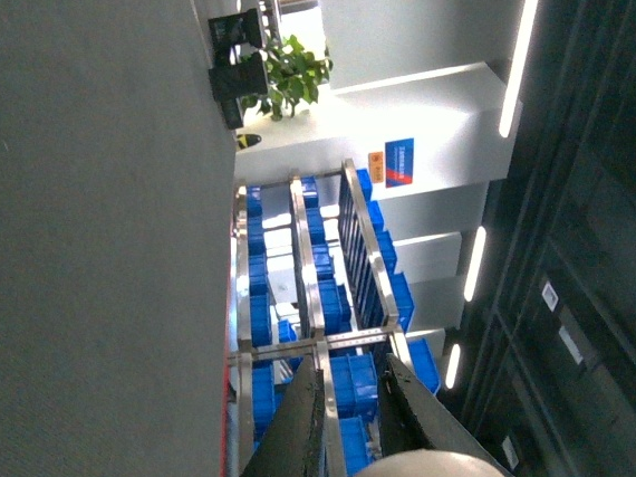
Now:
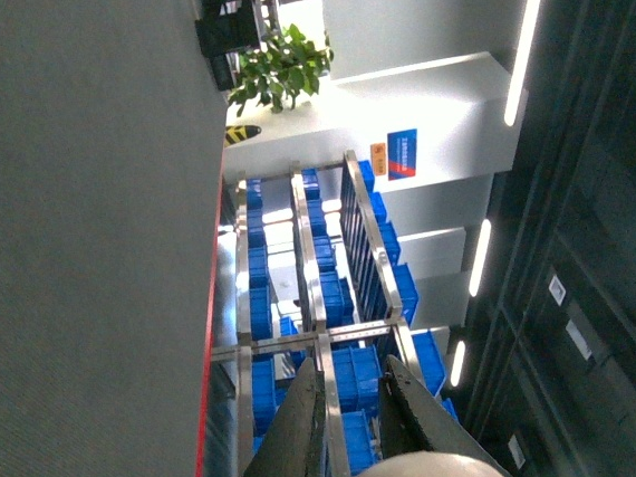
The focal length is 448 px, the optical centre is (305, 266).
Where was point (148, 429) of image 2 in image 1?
[185, 464]
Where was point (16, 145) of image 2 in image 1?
[96, 256]
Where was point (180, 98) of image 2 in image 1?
[198, 153]
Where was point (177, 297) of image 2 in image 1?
[201, 341]
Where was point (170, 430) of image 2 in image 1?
[200, 461]
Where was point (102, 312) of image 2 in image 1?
[152, 373]
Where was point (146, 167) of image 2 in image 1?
[176, 230]
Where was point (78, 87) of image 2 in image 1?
[130, 185]
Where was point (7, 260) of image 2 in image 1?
[96, 352]
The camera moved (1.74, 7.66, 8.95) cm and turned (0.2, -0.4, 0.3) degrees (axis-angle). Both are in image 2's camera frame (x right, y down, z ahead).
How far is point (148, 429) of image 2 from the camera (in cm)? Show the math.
Match in image 1: (185, 464)
Lens distortion: small
Corrected for the turn = (185, 464) rotated by (-0.2, 0.4, -0.3) degrees = (189, 466)
Parallax in x = 189 - 148 = 41 px
Pixels from centre = 189 - 305 = -116 px
Depth = (focal length · move right - pixels from centre · move ahead) / parallax = (448 · 1.74 - (-116) · 8.95) / 41 = (779.52 - (-1038.2)) / 41 = 1817.72 / 41 = 44.3 cm
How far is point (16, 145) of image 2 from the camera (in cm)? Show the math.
Match in image 1: (96, 256)
Lens distortion: small
Corrected for the turn = (96, 256) rotated by (-0.2, 0.4, -0.3) degrees = (100, 259)
Parallax in y = 259 - 145 = 114 px
Pixels from centre = 259 - 266 = -7 px
Depth = (focal length · move down - pixels from centre · move ahead) / parallax = (448 · 7.66 - (-7) · 8.95) / 114 = (3431.68 - (-62.65)) / 114 = 3494.33 / 114 = 30.7 cm
